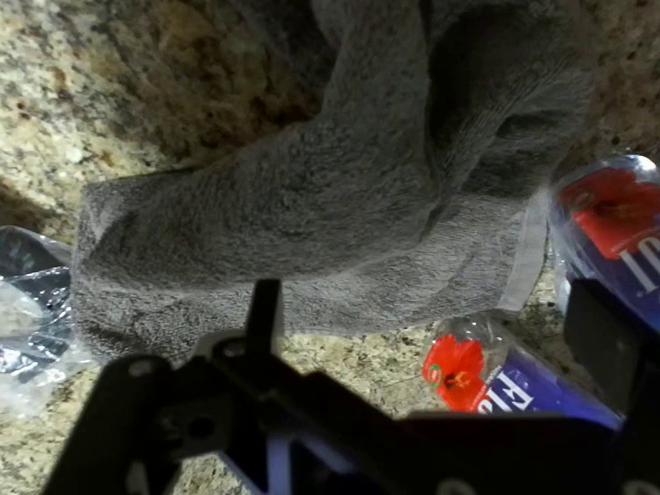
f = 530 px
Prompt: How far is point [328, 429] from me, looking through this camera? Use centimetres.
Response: Looks like 8.4 centimetres.

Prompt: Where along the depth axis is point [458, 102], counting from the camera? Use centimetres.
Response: Approximately 24.8 centimetres.

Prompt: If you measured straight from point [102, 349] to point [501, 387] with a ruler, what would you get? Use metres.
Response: Estimated: 0.251 metres.

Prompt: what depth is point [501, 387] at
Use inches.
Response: 12.6 inches.

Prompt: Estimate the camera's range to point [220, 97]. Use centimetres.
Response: 28.4 centimetres from the camera.

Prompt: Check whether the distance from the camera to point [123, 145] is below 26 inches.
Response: Yes

